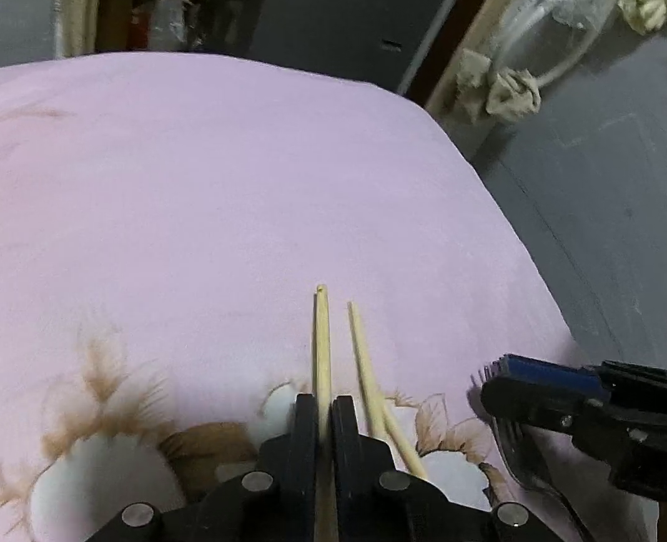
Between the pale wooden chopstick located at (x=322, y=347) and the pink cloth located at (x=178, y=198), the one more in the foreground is the pale wooden chopstick.
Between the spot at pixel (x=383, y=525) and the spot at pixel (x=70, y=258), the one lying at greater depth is the spot at pixel (x=70, y=258).
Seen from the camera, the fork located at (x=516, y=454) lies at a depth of 14.6 cm.
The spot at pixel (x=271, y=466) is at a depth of 8.3 cm.
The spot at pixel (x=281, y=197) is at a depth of 18.6 cm.
